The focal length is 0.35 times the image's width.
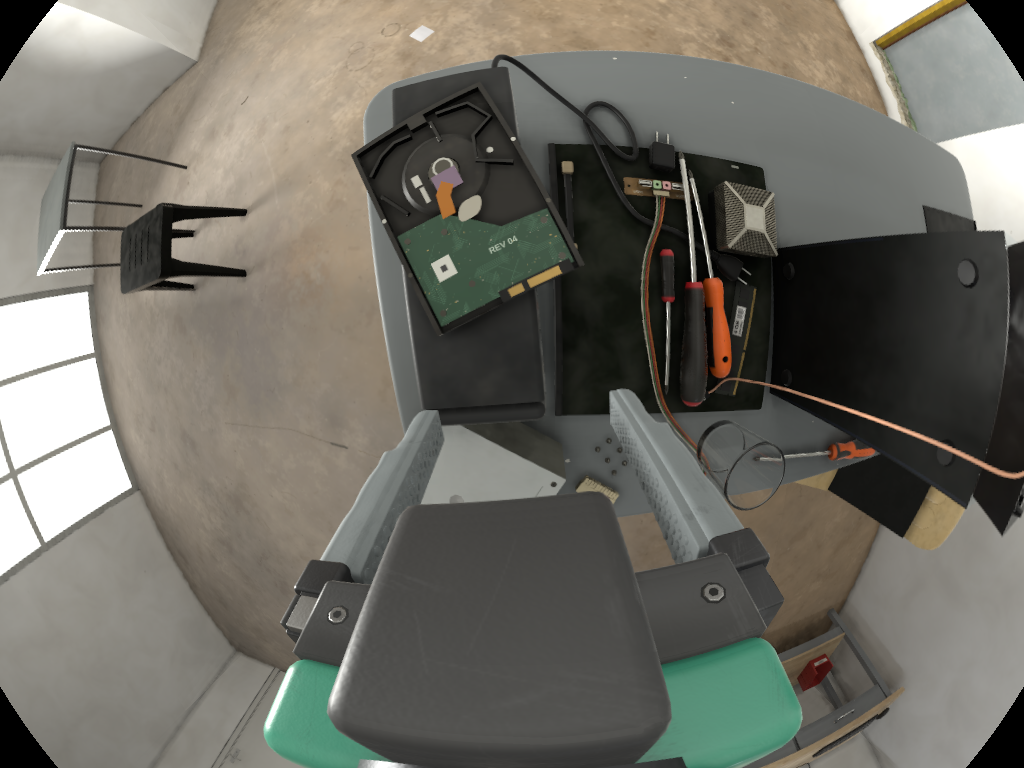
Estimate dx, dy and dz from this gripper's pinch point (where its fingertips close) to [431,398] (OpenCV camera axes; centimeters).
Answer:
(-6.6, -0.5, 9.3)

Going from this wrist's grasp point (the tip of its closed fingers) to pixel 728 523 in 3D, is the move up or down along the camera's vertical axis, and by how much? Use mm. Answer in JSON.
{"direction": "down", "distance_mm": 19}

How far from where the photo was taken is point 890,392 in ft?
0.57

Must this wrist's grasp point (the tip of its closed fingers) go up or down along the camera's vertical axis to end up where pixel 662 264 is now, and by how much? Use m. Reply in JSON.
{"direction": "up", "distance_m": 0.141}

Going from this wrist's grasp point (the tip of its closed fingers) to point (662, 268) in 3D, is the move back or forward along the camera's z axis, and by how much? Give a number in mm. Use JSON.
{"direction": "forward", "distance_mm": 173}

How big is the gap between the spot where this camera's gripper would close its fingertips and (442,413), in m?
0.11

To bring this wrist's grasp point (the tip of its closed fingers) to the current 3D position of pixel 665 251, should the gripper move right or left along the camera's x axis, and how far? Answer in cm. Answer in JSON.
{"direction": "right", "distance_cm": 15.4}

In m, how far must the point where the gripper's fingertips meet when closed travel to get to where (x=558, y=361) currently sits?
0.22

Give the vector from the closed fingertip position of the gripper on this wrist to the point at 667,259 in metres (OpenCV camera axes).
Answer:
(0.156, -0.145, 0.166)

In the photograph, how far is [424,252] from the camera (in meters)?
0.21

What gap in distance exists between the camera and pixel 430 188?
0.665ft

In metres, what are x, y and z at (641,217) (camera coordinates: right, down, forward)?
(0.137, -0.176, 0.333)

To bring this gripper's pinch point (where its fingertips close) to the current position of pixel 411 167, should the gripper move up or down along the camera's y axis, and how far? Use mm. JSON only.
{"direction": "up", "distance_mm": 158}

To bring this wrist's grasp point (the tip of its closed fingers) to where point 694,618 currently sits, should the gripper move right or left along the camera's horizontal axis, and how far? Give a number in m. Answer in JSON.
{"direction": "right", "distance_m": 0.023}

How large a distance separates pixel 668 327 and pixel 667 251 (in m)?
0.08

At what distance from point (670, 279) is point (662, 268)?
0.047 feet

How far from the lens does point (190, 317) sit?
121.1 cm

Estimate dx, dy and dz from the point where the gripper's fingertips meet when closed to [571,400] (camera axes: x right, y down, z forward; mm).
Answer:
(60, 3, 226)

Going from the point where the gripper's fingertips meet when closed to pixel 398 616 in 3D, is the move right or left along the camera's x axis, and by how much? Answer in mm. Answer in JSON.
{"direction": "left", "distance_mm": 18}
